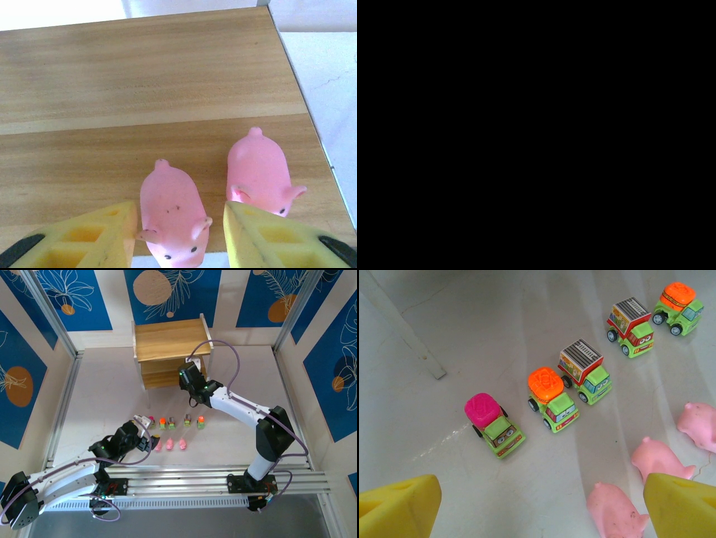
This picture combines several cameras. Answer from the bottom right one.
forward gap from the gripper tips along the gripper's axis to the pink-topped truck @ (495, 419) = 82 millimetres.
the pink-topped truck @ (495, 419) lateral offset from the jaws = Left: 36 millimetres.
